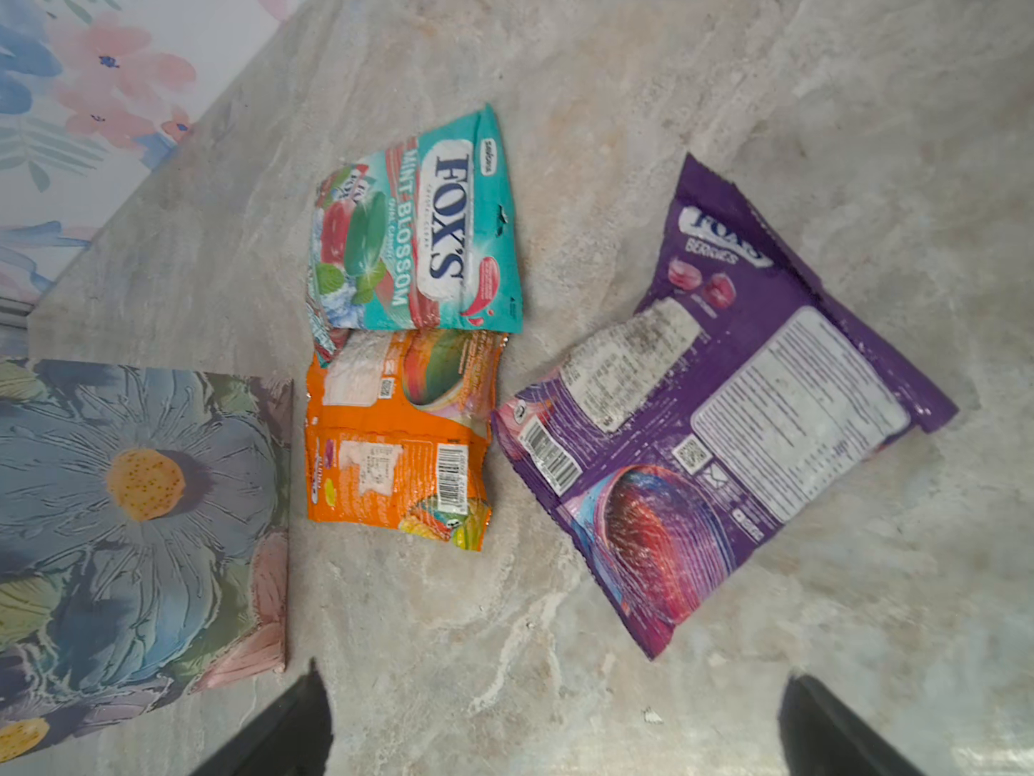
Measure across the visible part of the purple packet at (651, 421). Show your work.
Real size ~ 14.7 cm
Endpoints: (545, 507), (821, 285)
Apparent size = sqrt((821 - 545)**2 + (507 - 285)**2) = 354 px
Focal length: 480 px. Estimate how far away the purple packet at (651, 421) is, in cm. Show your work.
Distance = focal length * real size / apparent size = 480 * 14.7 / 354 = 19.9 cm
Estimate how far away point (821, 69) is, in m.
0.21
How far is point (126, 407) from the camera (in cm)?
26.3
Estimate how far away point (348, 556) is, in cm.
33.5
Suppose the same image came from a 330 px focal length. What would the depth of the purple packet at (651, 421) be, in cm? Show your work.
Distance = focal length * real size / apparent size = 330 * 14.7 / 354 = 13.7 cm
